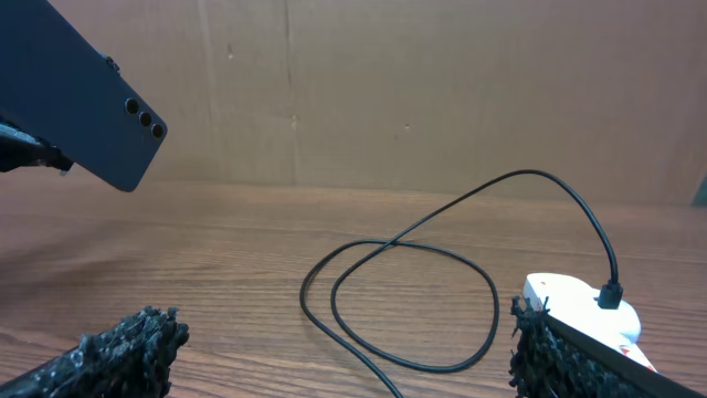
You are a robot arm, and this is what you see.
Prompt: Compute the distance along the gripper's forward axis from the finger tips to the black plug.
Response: Around 149 mm to go.

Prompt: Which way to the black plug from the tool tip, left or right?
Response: My answer: right.

